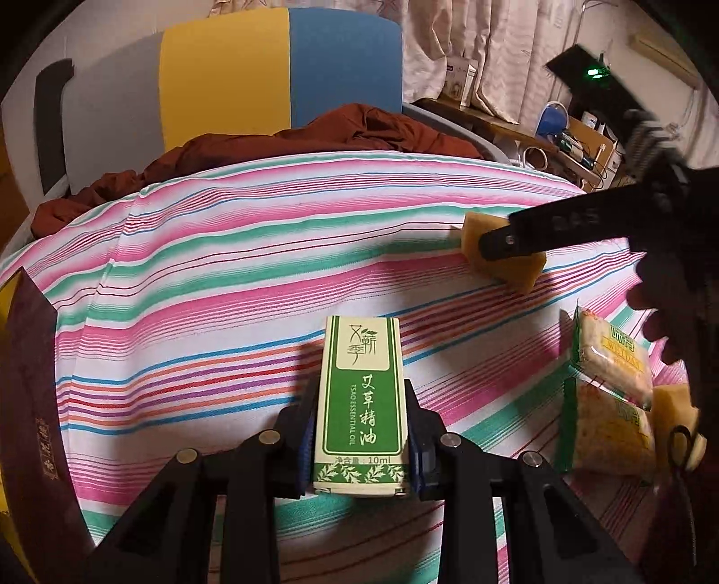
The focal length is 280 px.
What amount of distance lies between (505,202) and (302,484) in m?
0.34

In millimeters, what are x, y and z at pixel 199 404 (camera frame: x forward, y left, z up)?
(108, 72, -42)

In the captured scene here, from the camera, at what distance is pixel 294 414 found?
0.09 m

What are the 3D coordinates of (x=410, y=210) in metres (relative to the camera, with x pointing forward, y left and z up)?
(0.226, -0.046, 0.089)

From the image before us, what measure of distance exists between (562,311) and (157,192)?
0.40 m

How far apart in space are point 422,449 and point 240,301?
0.12 meters

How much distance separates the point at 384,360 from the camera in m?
0.10

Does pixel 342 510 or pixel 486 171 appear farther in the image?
pixel 486 171

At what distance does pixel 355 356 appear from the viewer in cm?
10.2

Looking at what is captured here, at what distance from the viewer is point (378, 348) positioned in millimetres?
105

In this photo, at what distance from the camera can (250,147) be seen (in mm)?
278

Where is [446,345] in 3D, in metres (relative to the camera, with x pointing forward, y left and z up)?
(0.145, -0.049, -0.017)

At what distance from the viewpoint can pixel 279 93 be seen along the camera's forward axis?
0.56 metres

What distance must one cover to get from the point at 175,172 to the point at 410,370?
1.096 feet

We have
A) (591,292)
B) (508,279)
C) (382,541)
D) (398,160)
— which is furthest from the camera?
(398,160)

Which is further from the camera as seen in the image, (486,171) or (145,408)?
(486,171)

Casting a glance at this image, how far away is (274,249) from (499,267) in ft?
0.50

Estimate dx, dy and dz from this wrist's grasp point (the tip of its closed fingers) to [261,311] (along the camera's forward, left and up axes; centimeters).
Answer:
(1.4, 5.1, 3.6)

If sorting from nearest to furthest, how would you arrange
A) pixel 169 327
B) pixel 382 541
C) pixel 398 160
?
1. pixel 382 541
2. pixel 169 327
3. pixel 398 160

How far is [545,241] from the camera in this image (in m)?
0.10

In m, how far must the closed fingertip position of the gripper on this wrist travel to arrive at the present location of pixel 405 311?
0.05

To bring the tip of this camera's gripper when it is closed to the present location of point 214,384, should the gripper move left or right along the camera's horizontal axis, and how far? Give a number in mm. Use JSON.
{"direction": "left", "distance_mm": 67}

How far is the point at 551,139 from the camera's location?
3.546 ft

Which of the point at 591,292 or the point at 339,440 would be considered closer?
the point at 339,440

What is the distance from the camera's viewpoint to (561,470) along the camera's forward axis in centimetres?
9.9

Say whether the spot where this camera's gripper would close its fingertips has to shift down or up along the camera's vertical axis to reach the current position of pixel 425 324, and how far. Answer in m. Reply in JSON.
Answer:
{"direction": "up", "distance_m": 0.029}

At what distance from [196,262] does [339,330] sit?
0.397ft
